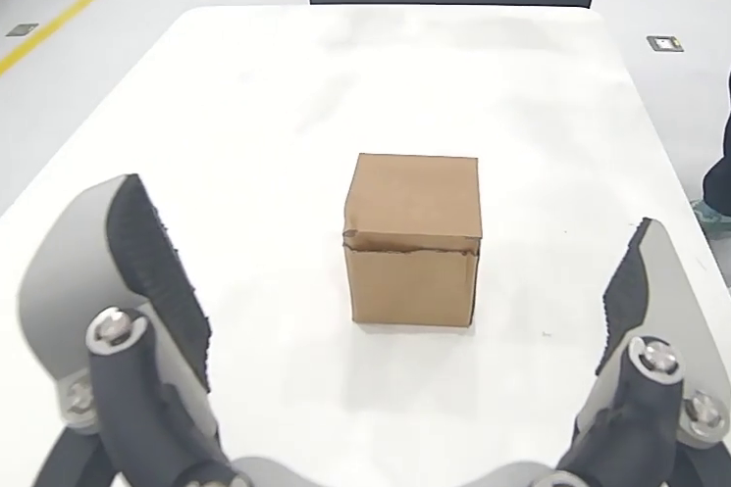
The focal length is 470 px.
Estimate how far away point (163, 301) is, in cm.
8.8
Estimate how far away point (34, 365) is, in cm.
30.6
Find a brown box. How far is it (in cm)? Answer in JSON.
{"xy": [410, 213], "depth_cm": 26.5}
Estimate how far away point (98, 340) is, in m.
0.07
